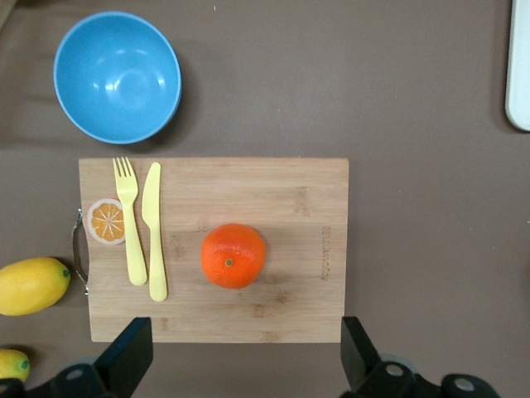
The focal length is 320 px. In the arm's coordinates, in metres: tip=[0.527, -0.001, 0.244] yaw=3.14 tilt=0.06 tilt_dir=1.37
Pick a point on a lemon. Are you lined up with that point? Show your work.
Lemon: pixel (31, 286)
Spot straight below the gripper: (261, 224)
Error right in the image ≈ -0.263 m
Error up in the image ≈ -0.056 m
Image right, in the arm's axes = (cos(yaw), sin(yaw)) = (cos(3.14), sin(3.14)) = (-1.000, 0.002)
Image up, in the arm's axes = (-sin(yaw), cos(yaw)) = (-0.002, -1.000)
Move = error right · image right + error up · image up = -0.263 · (-1.000, 0.002) + (-0.056) · (-0.002, -1.000) = (0.263, 0.055) m
Goal = tip + move = (0.527, -0.001) + (0.263, 0.055) = (0.790, 0.054) m
Length of the move = √(0.263² + 0.055²) = 0.269 m
Lined up (within 0.02 m)? 0.269 ≥ 0.02, so no
